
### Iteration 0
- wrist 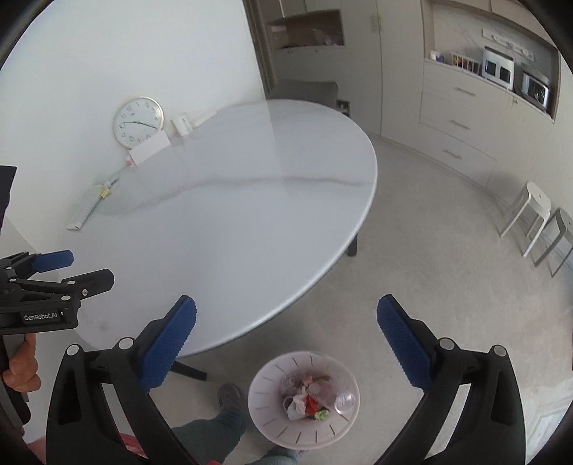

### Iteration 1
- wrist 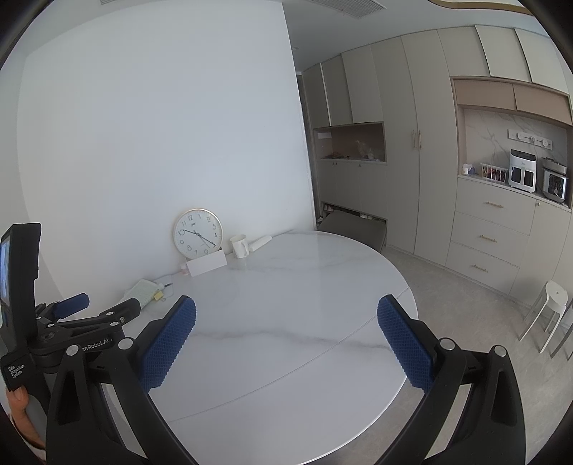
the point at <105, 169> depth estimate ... 71.3 cm
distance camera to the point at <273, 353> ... 55.0 cm
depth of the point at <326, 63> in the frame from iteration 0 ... 176.5 cm
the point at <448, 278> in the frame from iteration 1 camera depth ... 161.5 cm
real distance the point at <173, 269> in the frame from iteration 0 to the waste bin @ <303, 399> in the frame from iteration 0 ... 49.3 cm
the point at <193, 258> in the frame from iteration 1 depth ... 101.4 cm
